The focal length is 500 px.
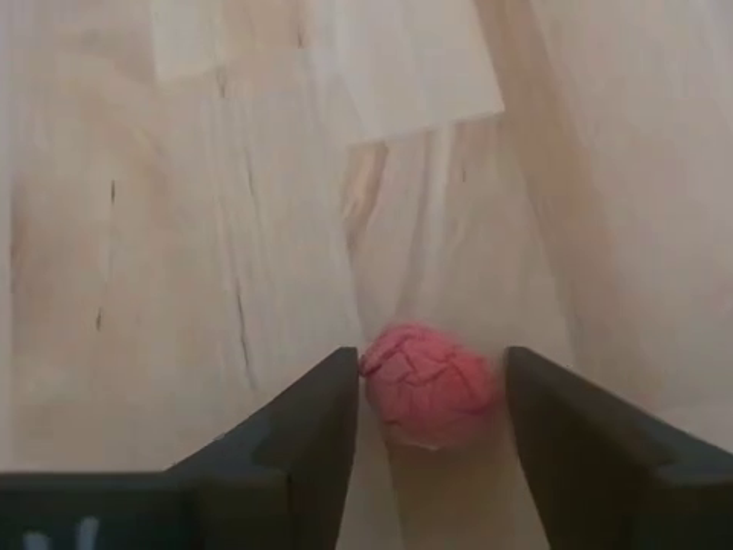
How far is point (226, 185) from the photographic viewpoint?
0.134m

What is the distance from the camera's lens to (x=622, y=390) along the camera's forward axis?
106mm

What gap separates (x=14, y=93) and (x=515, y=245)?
6.02 inches

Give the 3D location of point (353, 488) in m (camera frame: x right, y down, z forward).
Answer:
(-0.003, 0.048, 0.110)

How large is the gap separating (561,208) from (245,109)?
0.289ft

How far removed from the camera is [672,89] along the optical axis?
4.69 inches

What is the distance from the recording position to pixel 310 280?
0.124m

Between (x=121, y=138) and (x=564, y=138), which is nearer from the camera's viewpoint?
(x=564, y=138)

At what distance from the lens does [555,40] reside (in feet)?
0.418

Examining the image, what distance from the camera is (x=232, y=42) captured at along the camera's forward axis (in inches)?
5.67

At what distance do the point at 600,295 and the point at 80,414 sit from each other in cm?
13.0

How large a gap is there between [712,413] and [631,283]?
0.105 feet

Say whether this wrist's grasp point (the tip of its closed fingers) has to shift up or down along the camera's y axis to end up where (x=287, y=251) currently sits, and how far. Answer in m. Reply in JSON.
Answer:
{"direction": "up", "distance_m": 0.025}

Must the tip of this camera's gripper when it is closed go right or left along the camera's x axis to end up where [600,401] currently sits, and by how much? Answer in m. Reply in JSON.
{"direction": "right", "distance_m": 0.021}

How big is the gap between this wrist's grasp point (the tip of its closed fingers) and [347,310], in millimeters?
26

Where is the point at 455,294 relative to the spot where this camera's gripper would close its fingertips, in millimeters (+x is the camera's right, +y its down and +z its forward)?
(5, -15, 8)

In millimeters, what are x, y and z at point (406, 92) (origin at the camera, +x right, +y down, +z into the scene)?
(11, -48, 131)

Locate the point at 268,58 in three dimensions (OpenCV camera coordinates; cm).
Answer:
(-2.8, -6.1, 14.1)

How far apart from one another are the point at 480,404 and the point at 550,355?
0.073 feet

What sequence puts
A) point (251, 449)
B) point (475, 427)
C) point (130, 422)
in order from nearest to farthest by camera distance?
point (251, 449) < point (475, 427) < point (130, 422)

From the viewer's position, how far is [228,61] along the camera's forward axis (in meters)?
0.143

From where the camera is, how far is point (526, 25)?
0.426 ft

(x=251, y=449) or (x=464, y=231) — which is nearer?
(x=251, y=449)

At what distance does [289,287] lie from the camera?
0.124 m

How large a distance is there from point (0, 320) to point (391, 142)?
4.50 inches

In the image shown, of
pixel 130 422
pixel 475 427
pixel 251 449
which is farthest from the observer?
pixel 130 422

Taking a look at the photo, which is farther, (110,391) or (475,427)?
(110,391)
